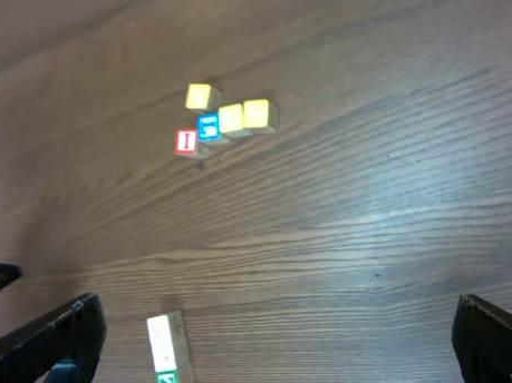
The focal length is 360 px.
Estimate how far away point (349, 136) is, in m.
0.393
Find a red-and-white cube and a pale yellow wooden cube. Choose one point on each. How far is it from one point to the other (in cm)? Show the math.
Red-and-white cube: at (189, 148), depth ≈ 43.4 cm
Pale yellow wooden cube: at (259, 109), depth ≈ 40.4 cm
Gap across the image ≈ 9.5 cm
Depth gap = 43.4 − 40.4 = 3.0 cm
Straight-line distance = √(gap across the image² + depth gap²) = √(9.5² + 3.0²) = 10.0 cm
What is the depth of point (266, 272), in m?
0.412
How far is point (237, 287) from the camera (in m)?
0.423
